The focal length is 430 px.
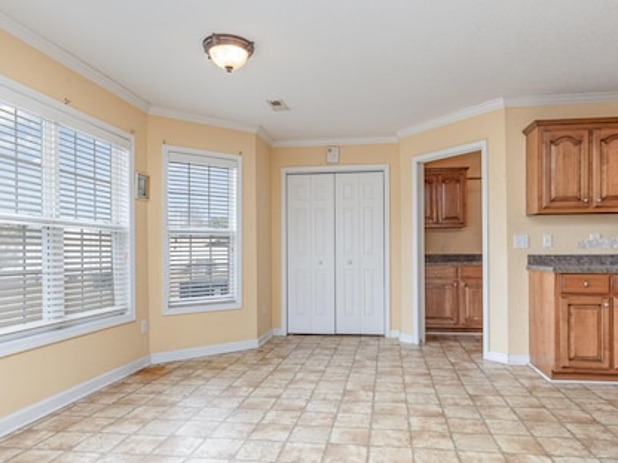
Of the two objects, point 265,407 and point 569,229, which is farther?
point 569,229

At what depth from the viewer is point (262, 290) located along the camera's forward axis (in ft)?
17.0

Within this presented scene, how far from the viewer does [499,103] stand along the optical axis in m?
4.10

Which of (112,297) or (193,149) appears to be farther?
(193,149)

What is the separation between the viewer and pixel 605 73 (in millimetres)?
3493

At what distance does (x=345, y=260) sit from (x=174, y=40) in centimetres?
327

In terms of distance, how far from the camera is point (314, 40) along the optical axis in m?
3.01

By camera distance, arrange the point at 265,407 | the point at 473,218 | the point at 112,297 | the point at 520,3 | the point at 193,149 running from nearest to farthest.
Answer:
the point at 520,3 → the point at 265,407 → the point at 112,297 → the point at 193,149 → the point at 473,218

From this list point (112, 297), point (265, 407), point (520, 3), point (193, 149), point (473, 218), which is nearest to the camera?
point (520, 3)

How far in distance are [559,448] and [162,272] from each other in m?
3.61

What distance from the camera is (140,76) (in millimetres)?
3671

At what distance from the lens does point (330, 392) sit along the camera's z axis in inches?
129

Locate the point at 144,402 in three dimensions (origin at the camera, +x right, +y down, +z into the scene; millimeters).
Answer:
(-1189, 1254, 3137)

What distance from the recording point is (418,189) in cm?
503

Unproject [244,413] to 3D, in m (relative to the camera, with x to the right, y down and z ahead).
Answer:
(-0.43, 1.24, 2.89)

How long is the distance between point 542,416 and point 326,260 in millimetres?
3224

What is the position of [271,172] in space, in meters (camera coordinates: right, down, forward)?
(-0.48, -0.75, 5.65)

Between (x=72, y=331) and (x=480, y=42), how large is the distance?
11.7 ft

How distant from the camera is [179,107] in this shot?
14.4 feet

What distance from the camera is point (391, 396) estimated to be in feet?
10.4

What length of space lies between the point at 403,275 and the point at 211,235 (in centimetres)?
229

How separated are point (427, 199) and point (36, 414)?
16.1ft

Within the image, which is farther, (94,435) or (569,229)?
(569,229)
